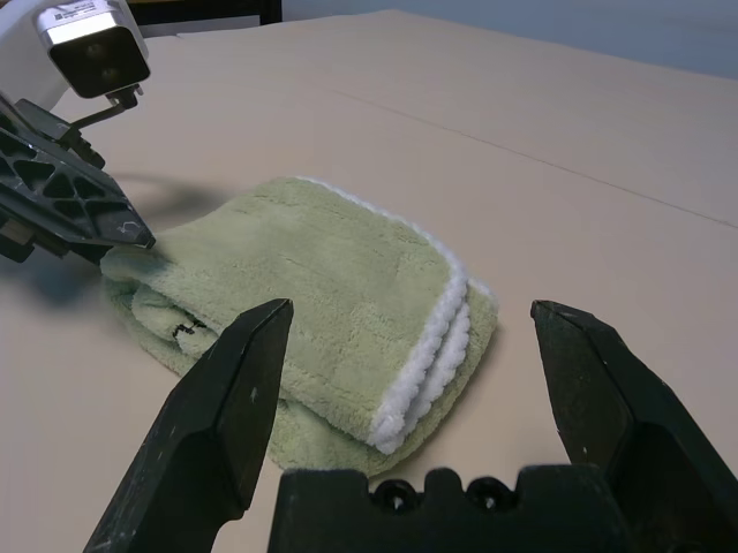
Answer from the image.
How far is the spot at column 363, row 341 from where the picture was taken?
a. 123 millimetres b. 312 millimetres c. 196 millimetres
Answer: c. 196 millimetres
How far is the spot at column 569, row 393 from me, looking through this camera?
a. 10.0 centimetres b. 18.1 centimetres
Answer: a. 10.0 centimetres
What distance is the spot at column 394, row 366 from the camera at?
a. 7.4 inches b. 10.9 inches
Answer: a. 7.4 inches
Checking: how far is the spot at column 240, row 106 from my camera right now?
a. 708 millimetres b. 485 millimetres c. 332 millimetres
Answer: b. 485 millimetres
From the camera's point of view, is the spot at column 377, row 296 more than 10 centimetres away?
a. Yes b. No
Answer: a. Yes
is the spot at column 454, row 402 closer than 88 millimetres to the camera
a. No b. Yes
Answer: a. No
